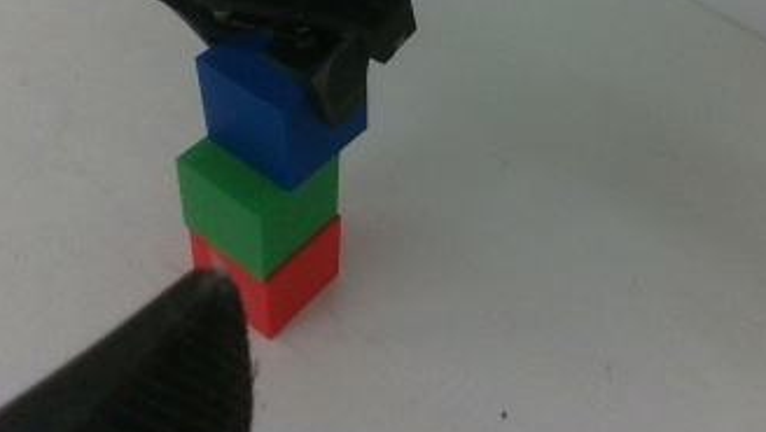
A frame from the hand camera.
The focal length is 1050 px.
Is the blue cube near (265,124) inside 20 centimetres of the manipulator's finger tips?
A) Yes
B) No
B
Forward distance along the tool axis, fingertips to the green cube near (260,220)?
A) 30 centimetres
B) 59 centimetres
A
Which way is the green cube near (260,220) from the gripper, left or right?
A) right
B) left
B
